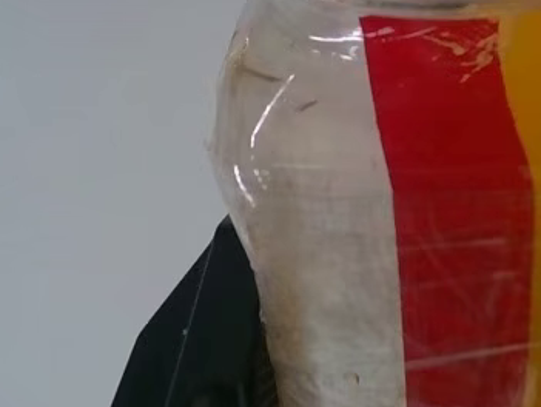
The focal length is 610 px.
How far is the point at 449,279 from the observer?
61 millimetres

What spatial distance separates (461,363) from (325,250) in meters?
0.019

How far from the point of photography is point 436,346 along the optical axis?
0.211 ft

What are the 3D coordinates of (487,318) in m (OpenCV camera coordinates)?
(0.023, 0.012, 0.062)

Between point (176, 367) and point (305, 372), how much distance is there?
0.58 inches

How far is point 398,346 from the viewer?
0.065m

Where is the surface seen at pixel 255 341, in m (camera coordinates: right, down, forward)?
(-0.001, 0.015, 0.067)

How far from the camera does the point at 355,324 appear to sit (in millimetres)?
65

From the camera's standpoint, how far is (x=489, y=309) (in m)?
0.062

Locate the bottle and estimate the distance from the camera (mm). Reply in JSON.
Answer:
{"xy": [447, 245], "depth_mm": 60}

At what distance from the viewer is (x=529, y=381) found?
2.60 inches

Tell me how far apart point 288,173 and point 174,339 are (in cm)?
2.1

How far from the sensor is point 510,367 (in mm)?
65

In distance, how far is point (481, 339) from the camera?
63 millimetres
